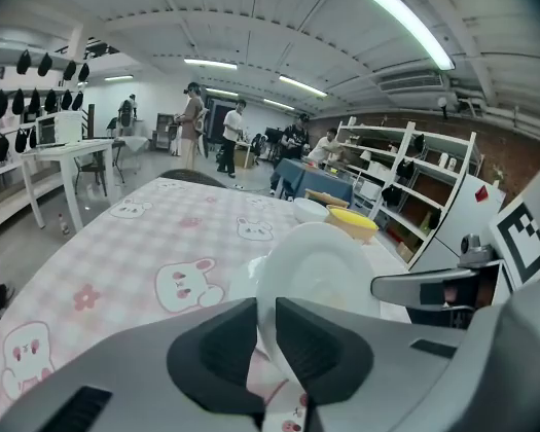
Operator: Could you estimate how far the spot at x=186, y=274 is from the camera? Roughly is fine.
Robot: 18 centimeters
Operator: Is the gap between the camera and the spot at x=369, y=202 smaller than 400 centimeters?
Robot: yes
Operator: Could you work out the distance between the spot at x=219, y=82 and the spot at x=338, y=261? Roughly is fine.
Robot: 733 centimeters
